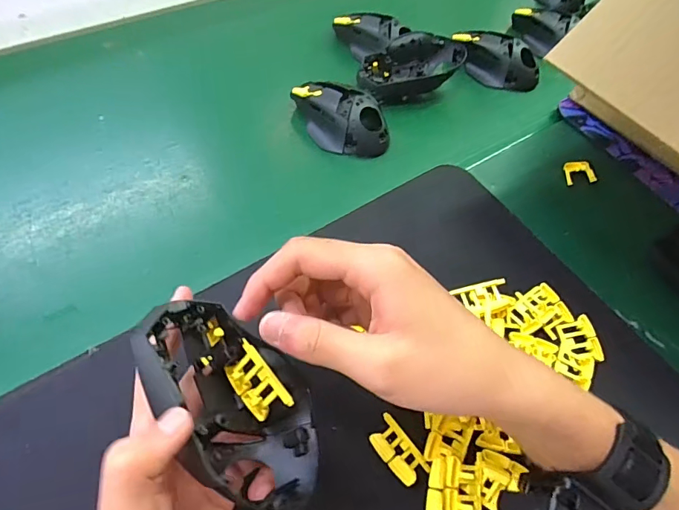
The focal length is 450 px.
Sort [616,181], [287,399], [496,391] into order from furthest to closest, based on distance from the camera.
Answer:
[616,181] > [287,399] > [496,391]

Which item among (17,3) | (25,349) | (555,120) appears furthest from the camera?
(17,3)

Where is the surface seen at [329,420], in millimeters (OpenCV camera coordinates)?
(-7, 110, 297)

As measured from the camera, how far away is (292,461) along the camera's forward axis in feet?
0.770

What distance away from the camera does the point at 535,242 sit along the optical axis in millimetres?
395

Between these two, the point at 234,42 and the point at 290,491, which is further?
the point at 234,42

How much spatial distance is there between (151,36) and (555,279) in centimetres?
50.1

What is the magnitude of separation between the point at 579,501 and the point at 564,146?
0.349 meters

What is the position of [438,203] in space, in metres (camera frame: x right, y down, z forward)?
(0.091, -0.047, 0.411)

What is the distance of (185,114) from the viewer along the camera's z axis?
1.825 ft

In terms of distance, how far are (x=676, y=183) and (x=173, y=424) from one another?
50.6 centimetres

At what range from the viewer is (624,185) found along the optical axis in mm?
432

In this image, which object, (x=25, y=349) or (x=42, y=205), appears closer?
(x=25, y=349)

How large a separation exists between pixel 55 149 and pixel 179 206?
24.3 cm

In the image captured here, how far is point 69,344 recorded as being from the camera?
0.320 meters

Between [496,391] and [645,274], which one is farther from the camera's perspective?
[645,274]

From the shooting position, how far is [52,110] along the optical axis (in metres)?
0.514

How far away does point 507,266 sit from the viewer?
38.7 centimetres

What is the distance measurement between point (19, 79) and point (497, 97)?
53.5 cm

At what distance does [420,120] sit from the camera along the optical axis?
19.42 inches

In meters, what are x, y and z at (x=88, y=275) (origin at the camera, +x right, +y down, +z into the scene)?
(-0.197, 0.016, 0.352)

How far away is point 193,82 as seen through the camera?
1.795 feet

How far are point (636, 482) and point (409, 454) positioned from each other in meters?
0.126
